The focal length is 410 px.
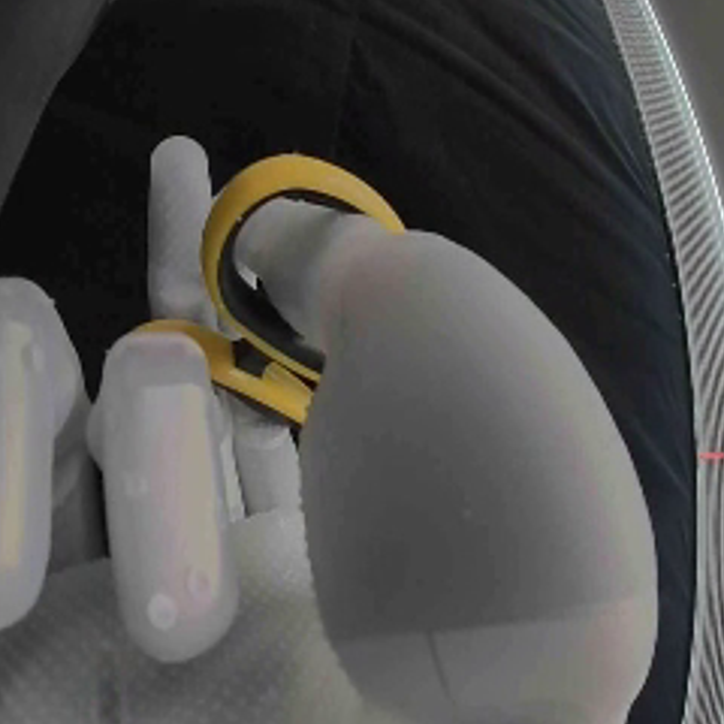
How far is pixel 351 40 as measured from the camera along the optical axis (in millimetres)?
762

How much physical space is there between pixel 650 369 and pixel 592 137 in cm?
61.8

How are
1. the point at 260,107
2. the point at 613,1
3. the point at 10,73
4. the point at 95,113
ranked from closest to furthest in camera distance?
the point at 10,73, the point at 95,113, the point at 260,107, the point at 613,1

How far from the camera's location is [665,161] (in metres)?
1.277

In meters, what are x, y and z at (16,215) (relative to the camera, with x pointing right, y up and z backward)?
(-0.477, 0.154, -0.418)

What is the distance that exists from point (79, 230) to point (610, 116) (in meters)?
1.647

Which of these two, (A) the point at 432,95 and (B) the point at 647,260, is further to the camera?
(B) the point at 647,260

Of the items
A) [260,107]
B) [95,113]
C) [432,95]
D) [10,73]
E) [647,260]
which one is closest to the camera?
[10,73]

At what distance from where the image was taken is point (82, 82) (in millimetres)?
482

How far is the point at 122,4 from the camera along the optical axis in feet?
1.725

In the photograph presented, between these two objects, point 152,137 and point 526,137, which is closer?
point 152,137

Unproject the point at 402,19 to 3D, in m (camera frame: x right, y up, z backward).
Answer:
(0.114, 0.665, -0.852)

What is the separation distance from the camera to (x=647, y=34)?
133.8 centimetres

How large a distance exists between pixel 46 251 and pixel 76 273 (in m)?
0.053

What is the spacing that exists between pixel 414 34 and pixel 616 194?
0.785 metres

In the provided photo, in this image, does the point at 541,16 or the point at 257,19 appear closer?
the point at 257,19

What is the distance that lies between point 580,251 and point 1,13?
3.804 feet

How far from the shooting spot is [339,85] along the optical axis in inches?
28.36

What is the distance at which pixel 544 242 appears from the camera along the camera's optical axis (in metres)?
0.918

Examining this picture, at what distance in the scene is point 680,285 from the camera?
1.207 m

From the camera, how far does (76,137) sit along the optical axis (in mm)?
471

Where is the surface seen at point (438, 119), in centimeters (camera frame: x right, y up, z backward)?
(17.8, 42.6, -83.1)

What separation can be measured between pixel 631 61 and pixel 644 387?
1.253 m
